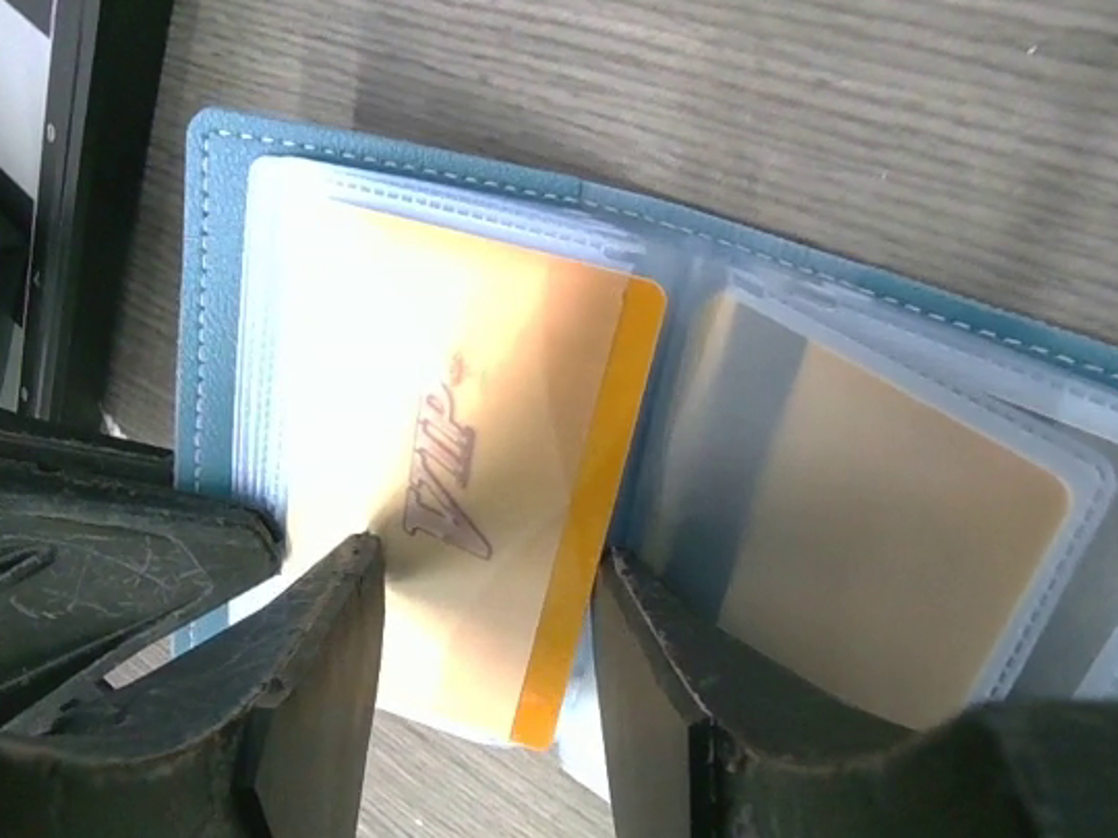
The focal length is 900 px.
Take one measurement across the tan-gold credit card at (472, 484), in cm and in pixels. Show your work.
Real size: about 5.4 cm
Endpoints: (284, 438), (608, 518)
Size in the image = sqrt((608 - 284)^2 + (518 - 438)^2) = 334 px
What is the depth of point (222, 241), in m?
0.135
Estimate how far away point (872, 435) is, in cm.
11.5
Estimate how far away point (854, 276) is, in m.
0.117
